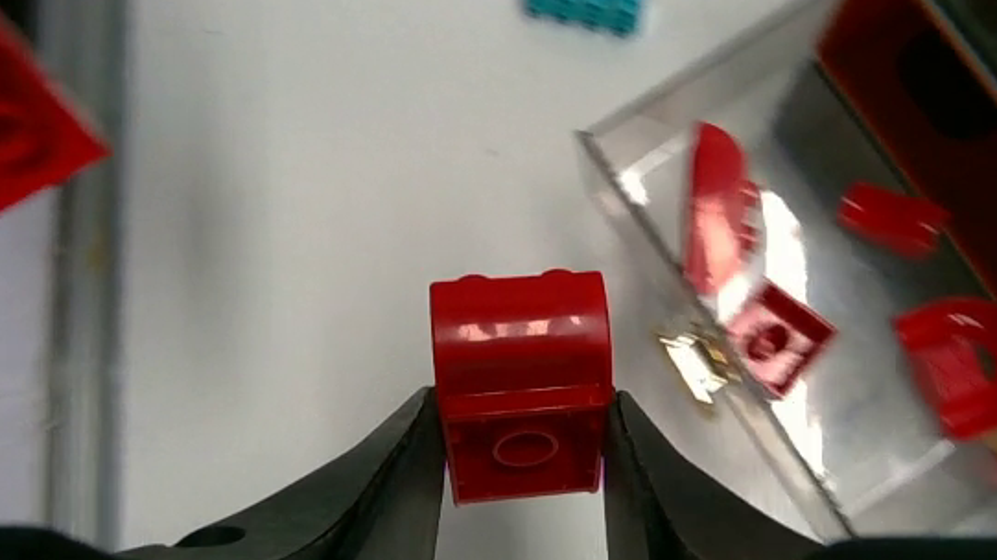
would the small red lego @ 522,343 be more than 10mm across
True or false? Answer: true
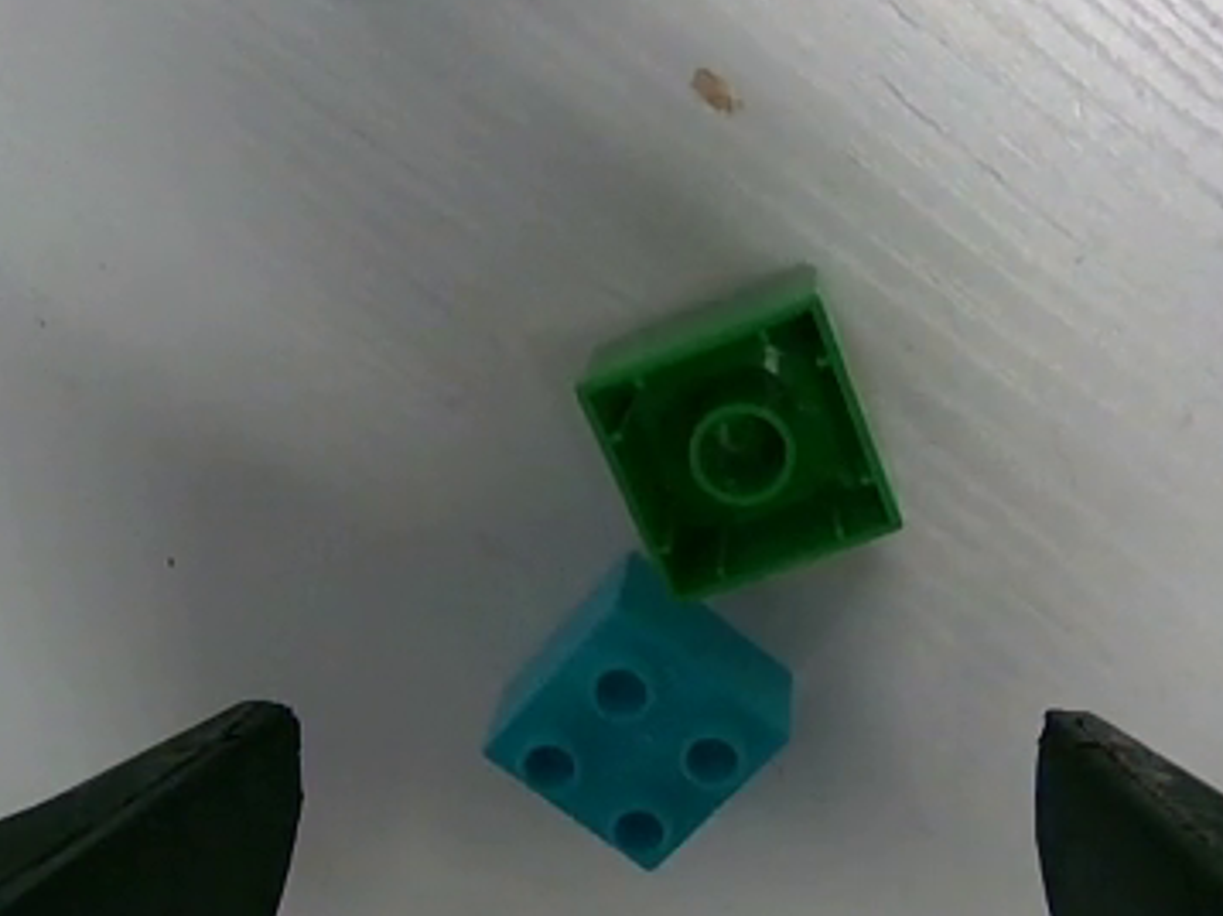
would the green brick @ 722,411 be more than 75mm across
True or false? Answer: false
